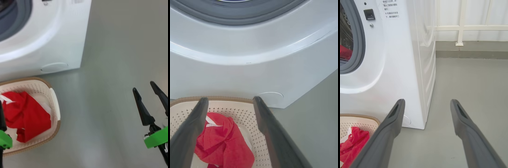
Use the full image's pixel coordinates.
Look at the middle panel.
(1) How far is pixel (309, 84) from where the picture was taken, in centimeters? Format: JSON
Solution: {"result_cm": 37.9}
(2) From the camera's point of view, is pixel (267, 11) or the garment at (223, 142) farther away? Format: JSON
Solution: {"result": "garment at (223, 142)"}
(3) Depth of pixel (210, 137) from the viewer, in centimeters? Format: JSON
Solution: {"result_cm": 29.3}
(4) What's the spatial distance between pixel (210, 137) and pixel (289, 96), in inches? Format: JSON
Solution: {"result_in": 11.6}
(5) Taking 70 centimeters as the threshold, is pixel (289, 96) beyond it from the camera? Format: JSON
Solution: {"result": false}
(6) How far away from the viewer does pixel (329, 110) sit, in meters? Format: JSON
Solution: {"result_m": 0.628}
